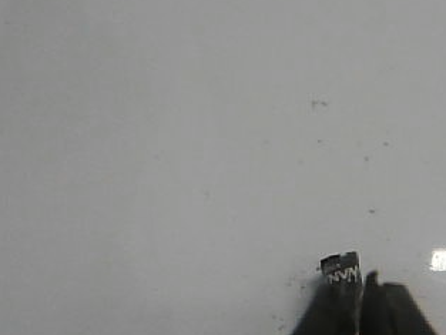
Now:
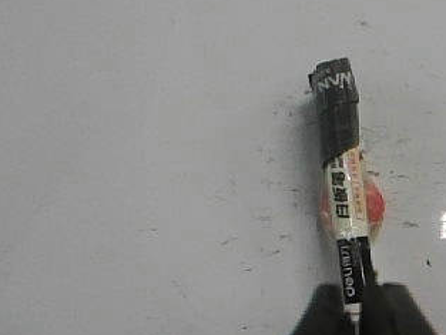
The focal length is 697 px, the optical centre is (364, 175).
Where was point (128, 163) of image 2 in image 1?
[158, 326]
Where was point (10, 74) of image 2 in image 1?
[62, 238]
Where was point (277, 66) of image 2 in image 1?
[294, 249]
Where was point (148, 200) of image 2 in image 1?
out of view
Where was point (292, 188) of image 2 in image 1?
out of view
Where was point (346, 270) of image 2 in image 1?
out of view
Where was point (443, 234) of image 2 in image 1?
out of view
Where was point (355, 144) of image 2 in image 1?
hidden
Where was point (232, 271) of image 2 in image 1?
out of view
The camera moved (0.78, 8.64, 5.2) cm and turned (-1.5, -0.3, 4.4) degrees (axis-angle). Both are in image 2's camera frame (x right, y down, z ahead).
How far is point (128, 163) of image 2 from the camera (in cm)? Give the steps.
Same point in image 1: (158, 326)
Lens distortion: small
Without the rotation = (158, 326) rotated by (1.5, 0.3, -4.4) degrees = (174, 322)
Parallax in y = 322 − 163 = 159 px
Pixels from centre = 322 − 175 = 147 px
Depth = (focal length × move down − pixels from centre × move ahead) ÷ parallax = (697 × 8.64 − 147 × 5.2) ÷ 159 = (6022.08 − 764.4) ÷ 159 = 5257.68 ÷ 159 = 33.1 cm
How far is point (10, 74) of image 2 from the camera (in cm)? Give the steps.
Same point in image 1: (62, 238)
Lens distortion: small
Without the rotation = (62, 238) rotated by (1.5, 0.3, -4.4) degrees = (72, 242)
Parallax in y = 242 − 74 = 168 px
Pixels from centre = 242 − 175 = 67 px
Depth = (focal length × move down − pixels from centre × move ahead) ÷ parallax = (697 × 8.64 − 67 × 5.2) ÷ 168 = (6022.08 − 348.4) ÷ 168 = 5673.68 ÷ 168 = 33.8 cm
